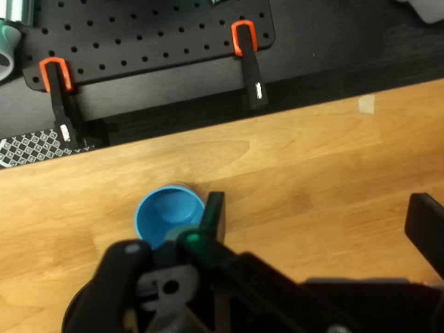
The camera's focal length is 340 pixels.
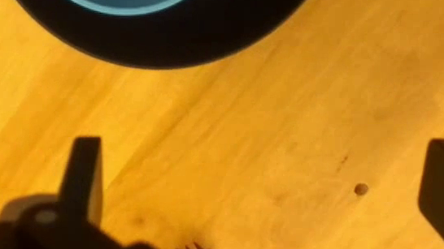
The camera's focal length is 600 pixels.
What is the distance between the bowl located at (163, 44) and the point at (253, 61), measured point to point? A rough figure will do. About 81 mm.
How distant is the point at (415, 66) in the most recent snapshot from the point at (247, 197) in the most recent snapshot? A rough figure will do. About 134 mm.
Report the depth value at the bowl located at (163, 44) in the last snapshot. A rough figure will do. About 300 mm.
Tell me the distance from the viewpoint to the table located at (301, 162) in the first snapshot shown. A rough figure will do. About 460 mm.
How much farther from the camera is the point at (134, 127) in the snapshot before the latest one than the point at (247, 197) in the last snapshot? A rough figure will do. 793 mm.
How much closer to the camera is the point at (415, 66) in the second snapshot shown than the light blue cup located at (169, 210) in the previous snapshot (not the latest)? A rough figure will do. 65 mm.
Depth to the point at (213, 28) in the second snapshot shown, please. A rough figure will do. About 311 mm.
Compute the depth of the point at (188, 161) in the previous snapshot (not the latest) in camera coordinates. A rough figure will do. About 451 mm.
